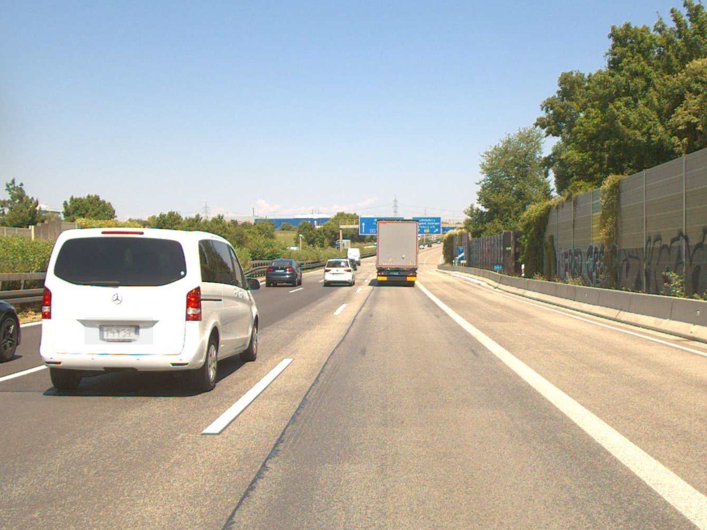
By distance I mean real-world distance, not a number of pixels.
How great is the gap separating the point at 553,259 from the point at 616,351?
30.9m

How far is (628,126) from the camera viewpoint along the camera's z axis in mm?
36653

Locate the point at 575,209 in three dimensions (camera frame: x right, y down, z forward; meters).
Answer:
(10.61, -2.51, 39.95)

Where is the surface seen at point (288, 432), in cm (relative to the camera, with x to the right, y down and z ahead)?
(-57, 142, 760)

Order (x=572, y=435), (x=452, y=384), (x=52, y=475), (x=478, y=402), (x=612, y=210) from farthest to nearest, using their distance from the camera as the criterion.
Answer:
1. (x=612, y=210)
2. (x=452, y=384)
3. (x=478, y=402)
4. (x=572, y=435)
5. (x=52, y=475)

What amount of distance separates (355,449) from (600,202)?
30.4 m

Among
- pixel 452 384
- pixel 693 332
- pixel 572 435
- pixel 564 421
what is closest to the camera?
pixel 572 435

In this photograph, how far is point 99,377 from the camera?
8.04 metres

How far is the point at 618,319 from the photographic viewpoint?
2365 centimetres

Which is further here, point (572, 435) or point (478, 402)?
point (478, 402)

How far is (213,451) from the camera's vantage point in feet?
22.7

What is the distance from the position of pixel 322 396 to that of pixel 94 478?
400 centimetres

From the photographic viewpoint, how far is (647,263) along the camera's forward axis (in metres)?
28.6

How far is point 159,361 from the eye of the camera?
8.16 metres

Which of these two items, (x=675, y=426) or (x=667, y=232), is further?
(x=667, y=232)

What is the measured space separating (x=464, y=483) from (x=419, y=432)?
5.83 ft

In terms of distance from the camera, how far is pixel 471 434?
7.52m

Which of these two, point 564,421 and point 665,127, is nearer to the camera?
point 564,421

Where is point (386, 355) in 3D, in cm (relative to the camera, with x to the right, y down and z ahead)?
(54, 143, 1400)

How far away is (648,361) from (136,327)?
8.69 metres

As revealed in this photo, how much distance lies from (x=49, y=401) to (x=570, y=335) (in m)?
11.9

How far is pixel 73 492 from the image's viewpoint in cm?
565

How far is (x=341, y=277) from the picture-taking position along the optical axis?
1973 inches
